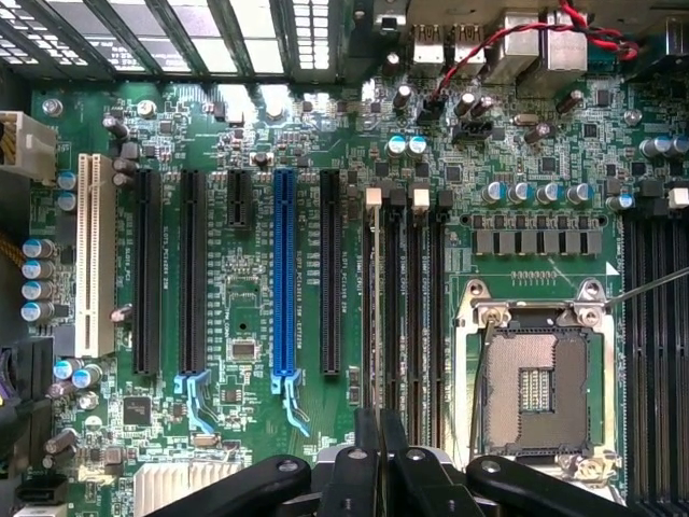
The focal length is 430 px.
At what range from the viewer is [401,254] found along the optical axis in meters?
0.195

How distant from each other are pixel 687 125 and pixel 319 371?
21.2cm

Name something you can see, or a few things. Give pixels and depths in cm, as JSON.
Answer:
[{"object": "ram", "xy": [376, 312], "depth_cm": 19.0}, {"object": "bare processor socket", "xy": [535, 387], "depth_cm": 19.6}]

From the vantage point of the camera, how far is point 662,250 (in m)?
0.198

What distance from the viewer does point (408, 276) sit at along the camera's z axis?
0.639 ft

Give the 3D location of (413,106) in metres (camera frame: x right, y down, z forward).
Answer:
(0.033, -0.074, 0.198)

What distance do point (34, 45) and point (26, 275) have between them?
93 millimetres

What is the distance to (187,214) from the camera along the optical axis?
18.5 centimetres

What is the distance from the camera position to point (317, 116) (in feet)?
0.645

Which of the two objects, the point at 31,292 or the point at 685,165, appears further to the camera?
the point at 685,165

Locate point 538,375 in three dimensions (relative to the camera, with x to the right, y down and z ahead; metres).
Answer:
(0.091, 0.052, 0.196)

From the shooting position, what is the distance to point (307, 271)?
19.4 cm

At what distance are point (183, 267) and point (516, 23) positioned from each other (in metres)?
0.174

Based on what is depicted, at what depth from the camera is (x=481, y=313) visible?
19.4 centimetres

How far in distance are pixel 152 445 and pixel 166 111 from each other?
5.97 inches

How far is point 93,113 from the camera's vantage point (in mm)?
191
